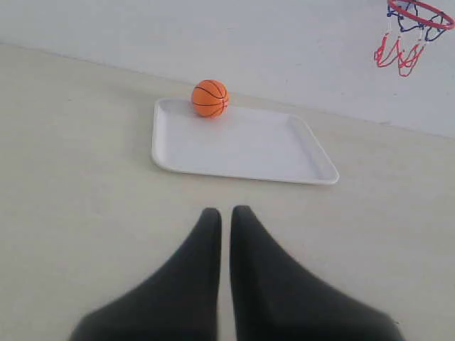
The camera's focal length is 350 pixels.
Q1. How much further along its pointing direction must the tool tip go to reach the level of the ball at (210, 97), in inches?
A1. 16.8

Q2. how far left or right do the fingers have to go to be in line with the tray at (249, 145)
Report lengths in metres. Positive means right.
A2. +0.033

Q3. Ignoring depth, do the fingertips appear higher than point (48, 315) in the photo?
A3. yes

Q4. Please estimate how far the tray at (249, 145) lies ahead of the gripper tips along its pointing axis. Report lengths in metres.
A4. 0.392

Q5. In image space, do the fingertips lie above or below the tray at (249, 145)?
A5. below

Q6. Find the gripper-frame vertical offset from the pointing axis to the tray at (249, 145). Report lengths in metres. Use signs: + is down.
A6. +0.099

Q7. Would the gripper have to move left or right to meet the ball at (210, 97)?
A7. left

